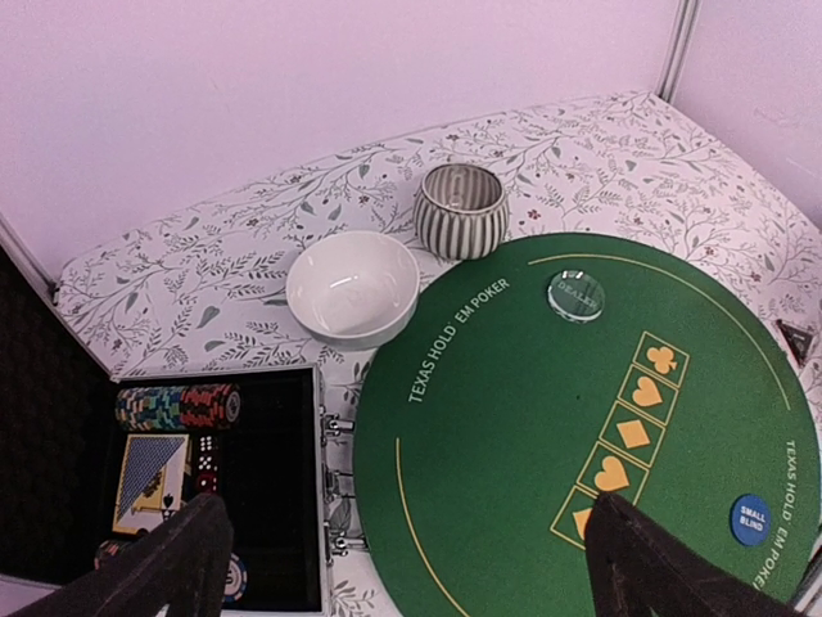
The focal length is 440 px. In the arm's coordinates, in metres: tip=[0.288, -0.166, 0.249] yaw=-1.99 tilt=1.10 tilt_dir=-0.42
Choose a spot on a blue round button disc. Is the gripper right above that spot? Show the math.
Blue round button disc: pixel (749, 513)
Going straight down, the gripper lands at: (413, 570)
Gap right in the picture ≈ 0.301 m
Gap up in the picture ≈ 0.003 m
Picture right, in the arm's axes = (cos(yaw), sin(yaw)) = (cos(-1.99), sin(-1.99)) = (-0.407, -0.913)
Picture up, in the arm's axes = (-sin(yaw), cos(yaw)) = (0.913, -0.407)
Move = gap right · picture right + gap up · picture up = 0.301 · (-0.407, -0.913) + 0.003 · (0.913, -0.407) = (-0.120, -0.276) m
Goal = tip + move = (0.288, -0.166) + (-0.120, -0.276) = (0.168, -0.442) m
Distance to move = √((-0.120)² + (-0.276)²) = 0.301 m
Lined up (within 0.02 m)? 0.301 ≥ 0.02, so no
